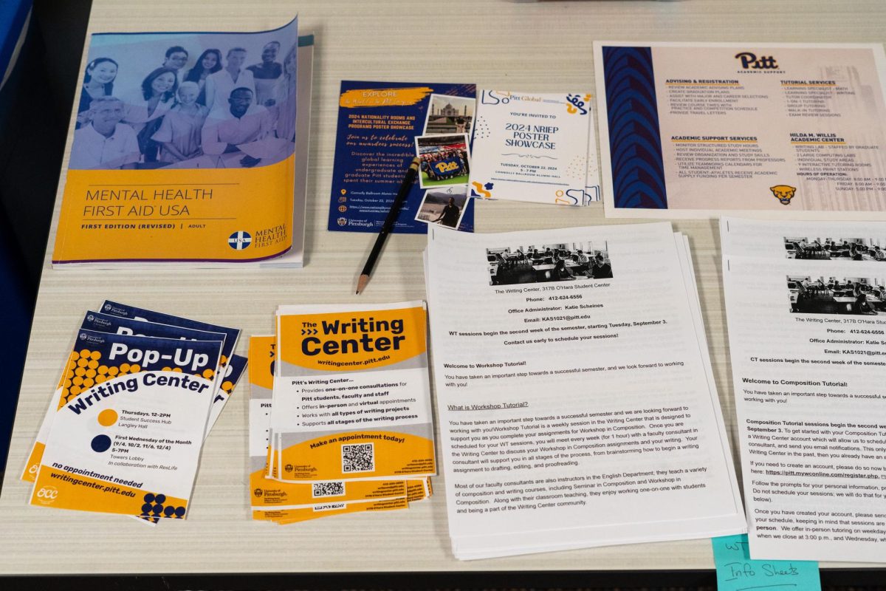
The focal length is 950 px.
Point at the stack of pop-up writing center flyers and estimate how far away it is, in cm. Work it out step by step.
Pixel: (133, 413)
Edge pixels: (67, 509), (195, 320)
Apparent size = sqrt((195 - 67)^2 + (509 - 320)^2) = 228 px
Actual size ≈ 18.2 cm
Distance from the camera = focal length * actual size / apparent size = 950 * 18.2 / 228 = 75.8 cm
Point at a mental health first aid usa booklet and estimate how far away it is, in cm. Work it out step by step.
Pixel: (189, 151)
Edge pixels: (52, 262), (313, 41)
Apparent size = sqrt((313 - 52)^2 + (262 - 41)^2) = 342 px
Actual size ≈ 31.0 cm
Distance from the camera = focal length * actual size / apparent size = 950 * 31.0 / 342 = 86.1 cm
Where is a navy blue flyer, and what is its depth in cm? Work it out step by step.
Pixel: (389, 148)
Edge pixels: (345, 230), (426, 84)
Apparent size = sqrt((426 - 345)^2 + (230 - 84)^2) = 167 px
Actual size ≈ 15.6 cm
Distance from the camera = focal length * actual size / apparent size = 950 * 15.6 / 167 = 88.7 cm
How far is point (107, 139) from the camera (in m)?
0.870
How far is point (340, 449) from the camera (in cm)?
75.1
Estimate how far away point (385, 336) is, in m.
0.794
